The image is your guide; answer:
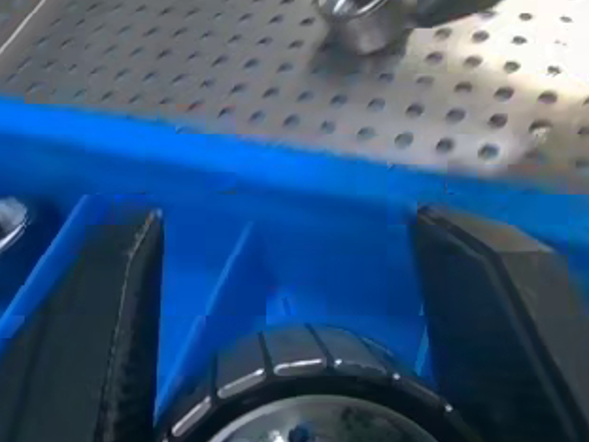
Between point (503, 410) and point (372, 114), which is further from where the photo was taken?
point (372, 114)

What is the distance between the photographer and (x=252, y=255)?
0.692 ft

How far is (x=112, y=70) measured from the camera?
336 millimetres

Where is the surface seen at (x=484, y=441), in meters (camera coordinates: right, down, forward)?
(0.018, 0.021, 0.076)

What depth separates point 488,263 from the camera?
8.0 cm

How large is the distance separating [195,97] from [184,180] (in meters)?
0.11

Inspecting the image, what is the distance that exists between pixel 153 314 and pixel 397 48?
249 mm

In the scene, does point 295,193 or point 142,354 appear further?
point 295,193

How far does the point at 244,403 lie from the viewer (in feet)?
0.23

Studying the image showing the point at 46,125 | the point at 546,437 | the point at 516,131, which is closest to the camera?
the point at 546,437

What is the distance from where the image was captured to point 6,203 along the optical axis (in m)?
0.25

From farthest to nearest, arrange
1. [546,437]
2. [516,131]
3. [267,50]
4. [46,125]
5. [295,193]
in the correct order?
1. [267,50]
2. [516,131]
3. [46,125]
4. [295,193]
5. [546,437]

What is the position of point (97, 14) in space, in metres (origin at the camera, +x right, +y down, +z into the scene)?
(-0.102, -0.106, 0.368)

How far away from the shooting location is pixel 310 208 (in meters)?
0.20

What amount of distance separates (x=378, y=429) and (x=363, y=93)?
237 mm

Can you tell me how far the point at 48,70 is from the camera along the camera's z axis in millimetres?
345

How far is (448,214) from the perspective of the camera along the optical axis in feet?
0.31

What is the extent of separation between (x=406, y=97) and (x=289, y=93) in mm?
47

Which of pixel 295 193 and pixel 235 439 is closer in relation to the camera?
pixel 235 439

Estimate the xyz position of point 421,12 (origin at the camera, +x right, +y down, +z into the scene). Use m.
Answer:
(0.026, -0.043, 0.152)

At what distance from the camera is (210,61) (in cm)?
32.8

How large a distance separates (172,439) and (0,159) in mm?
193

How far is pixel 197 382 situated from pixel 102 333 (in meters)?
0.01
